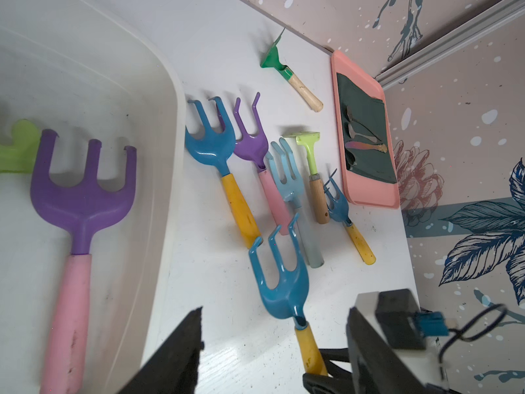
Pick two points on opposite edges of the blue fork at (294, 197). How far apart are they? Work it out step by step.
Actual size ~ 21.4 cm
Edges: (274, 141), (319, 266)
Size in the image = sqrt((319 - 274)**2 + (266 - 141)**2) = 133 px
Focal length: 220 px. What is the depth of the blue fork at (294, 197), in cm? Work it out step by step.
Distance from the camera = focal length * actual size / size in the image = 220 * 21.4 / 133 = 35.4 cm
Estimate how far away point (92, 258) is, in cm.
20.9
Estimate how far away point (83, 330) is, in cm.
18.0
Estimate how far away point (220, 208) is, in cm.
30.2
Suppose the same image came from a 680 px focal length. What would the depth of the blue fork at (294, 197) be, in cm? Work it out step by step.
Distance from the camera = focal length * actual size / size in the image = 680 * 21.4 / 133 = 109.4 cm
